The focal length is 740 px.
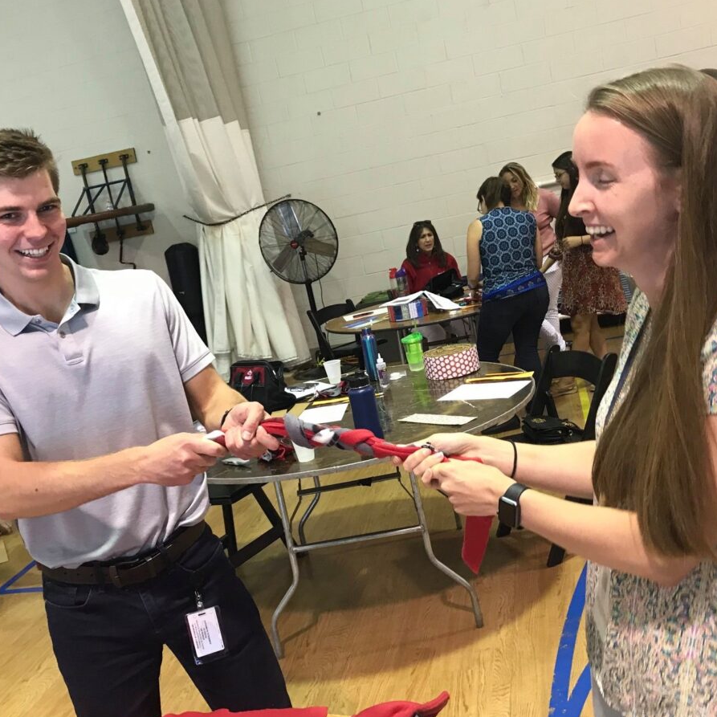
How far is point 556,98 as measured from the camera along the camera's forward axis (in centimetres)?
675

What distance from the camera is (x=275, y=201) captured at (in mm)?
7343

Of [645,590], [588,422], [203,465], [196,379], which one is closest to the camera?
[645,590]

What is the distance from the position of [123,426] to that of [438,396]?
5.50ft

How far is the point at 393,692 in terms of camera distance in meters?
2.66

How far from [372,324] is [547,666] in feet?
8.62

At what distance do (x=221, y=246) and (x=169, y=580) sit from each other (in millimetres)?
5456

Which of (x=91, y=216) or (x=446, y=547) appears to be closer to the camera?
(x=446, y=547)

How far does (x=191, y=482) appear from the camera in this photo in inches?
66.6

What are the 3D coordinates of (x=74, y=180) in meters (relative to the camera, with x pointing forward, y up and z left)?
(7.44, 1.80, 2.86)

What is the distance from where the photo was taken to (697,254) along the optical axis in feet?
3.42

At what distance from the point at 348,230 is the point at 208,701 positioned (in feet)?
19.3

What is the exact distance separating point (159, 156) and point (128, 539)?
20.7 feet

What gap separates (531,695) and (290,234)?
4732 mm

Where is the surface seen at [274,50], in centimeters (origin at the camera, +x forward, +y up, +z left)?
(703, 291, 79)

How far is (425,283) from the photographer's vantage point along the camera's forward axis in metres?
6.27

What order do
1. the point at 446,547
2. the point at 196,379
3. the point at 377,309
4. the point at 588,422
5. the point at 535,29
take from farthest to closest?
the point at 535,29, the point at 377,309, the point at 446,547, the point at 588,422, the point at 196,379

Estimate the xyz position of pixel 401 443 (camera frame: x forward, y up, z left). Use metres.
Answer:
(2.58, -0.30, -0.15)

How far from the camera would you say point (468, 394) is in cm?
303

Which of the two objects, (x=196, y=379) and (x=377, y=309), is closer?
(x=196, y=379)

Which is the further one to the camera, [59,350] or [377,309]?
[377,309]

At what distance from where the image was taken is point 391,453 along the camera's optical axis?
151 centimetres

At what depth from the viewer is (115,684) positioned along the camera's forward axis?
1628 millimetres
